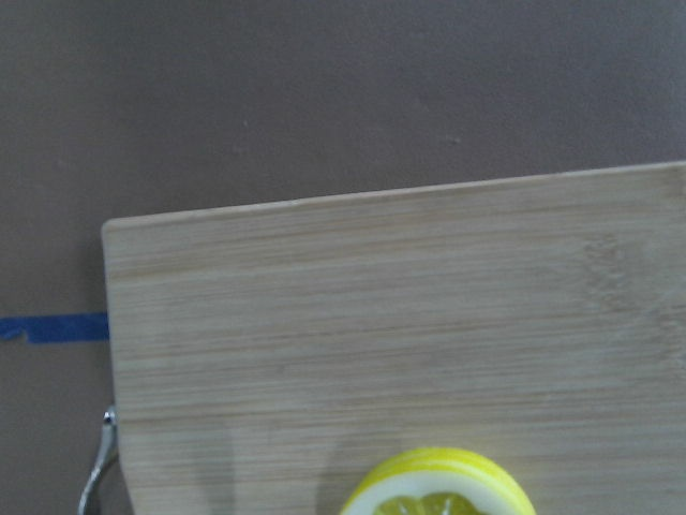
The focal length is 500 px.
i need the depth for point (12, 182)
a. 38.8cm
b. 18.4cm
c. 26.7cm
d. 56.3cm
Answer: b
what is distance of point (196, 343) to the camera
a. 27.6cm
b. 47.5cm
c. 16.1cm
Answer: c
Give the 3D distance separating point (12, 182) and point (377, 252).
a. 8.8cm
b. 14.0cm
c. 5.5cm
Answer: b
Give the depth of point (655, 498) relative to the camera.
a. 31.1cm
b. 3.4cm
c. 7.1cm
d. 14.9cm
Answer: d
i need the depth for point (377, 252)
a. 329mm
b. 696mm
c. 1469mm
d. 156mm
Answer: d
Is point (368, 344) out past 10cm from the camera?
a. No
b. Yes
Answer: b
